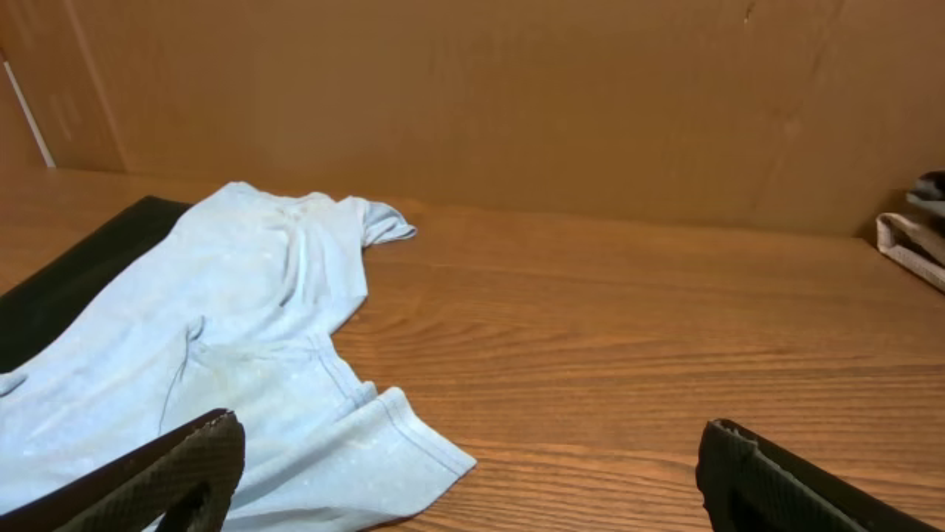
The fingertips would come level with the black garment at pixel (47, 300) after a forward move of 9.6 in.
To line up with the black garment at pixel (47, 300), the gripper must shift left.
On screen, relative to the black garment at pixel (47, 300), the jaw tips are lower.
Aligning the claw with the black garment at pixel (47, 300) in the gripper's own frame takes 12.8 in left and 4.3 in down.
